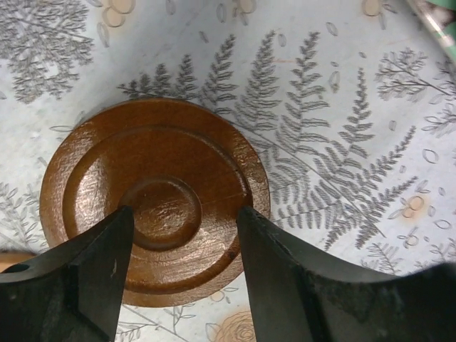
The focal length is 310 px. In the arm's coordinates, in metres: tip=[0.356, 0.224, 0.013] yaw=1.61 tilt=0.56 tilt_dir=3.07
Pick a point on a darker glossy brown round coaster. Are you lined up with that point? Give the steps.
Darker glossy brown round coaster: at (157, 158)
Spot straight below the gripper: (185, 212)
Offset right in the picture ≈ -0.012 m
Offset up in the picture ≈ 0.026 m
Picture right, in the arm's axes = (cos(yaw), sin(yaw)) = (cos(1.61), sin(1.61)) = (-0.039, 0.999)
Picture up, in the arm's axes = (-sin(yaw), cos(yaw)) = (-0.999, -0.039)
Move = offset right × picture right + offset up × picture up = -0.012 × (-0.039, 0.999) + 0.026 × (-0.999, -0.039) = (-0.026, -0.013) m
New position = tip + move = (0.356, 0.224) + (-0.026, -0.013) = (0.330, 0.211) m
Length of the move = √((-0.026)² + (-0.013)²) = 0.029 m
Lined up (within 0.02 m)? 0.029 ≥ 0.02, so no
